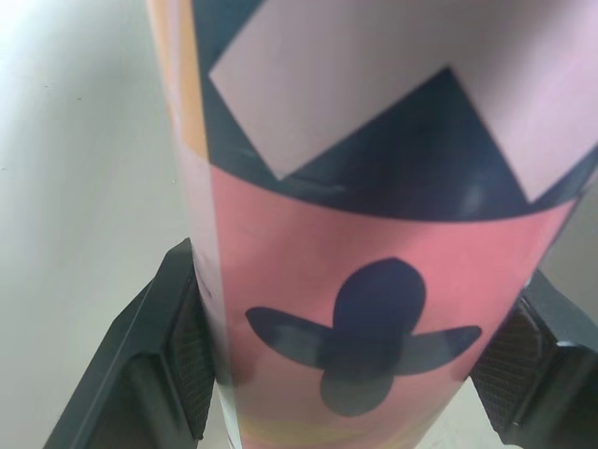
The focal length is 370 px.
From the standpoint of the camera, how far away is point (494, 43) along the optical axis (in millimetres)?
38

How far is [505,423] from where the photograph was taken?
0.066 meters

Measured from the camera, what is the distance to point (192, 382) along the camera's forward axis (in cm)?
6.4

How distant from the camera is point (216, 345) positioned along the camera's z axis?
0.066 metres

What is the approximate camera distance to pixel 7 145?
16.1 cm

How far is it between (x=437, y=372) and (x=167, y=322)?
0.045 m

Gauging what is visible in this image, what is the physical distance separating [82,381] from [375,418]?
0.048 meters

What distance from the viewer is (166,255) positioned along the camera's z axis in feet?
0.229

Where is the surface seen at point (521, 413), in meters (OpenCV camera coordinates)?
(0.038, 0.033, 0.063)

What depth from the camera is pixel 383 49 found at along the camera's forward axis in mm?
39

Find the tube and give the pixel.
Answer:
(374,233)

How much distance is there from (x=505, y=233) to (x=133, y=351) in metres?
0.059

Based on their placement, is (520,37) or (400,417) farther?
(400,417)

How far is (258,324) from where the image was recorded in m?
0.056

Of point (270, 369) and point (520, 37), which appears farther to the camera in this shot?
point (270, 369)

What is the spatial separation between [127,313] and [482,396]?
68 millimetres

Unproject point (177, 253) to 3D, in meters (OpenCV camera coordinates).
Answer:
(-0.024, 0.006, 0.070)
